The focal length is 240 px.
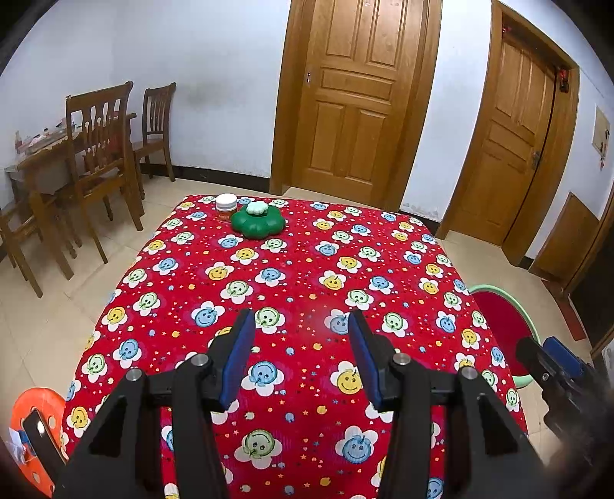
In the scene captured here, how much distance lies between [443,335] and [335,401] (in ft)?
0.58

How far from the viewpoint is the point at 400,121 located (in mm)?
1397

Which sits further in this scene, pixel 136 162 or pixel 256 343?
pixel 136 162

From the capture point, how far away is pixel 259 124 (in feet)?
4.93

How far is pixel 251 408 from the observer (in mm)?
180

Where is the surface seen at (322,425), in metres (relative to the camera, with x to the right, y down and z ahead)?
(0.017, 0.156, 0.172)

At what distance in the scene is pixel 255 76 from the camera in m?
1.28

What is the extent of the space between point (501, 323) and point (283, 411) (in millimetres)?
531

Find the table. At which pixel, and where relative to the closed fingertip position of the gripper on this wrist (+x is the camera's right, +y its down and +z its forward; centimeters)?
(291, 268), offset (-1.9, -1.3, 20.9)

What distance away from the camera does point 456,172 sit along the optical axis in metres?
1.30

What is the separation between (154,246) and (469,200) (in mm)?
2083

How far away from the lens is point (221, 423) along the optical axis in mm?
162

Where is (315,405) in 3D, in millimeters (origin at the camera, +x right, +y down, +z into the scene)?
(10, 142, 189)

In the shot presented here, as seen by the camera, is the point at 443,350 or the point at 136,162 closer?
the point at 443,350

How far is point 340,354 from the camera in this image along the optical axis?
23.6 centimetres

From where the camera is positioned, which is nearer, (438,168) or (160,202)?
(438,168)

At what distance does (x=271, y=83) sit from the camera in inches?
50.96

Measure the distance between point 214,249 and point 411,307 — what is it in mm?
307
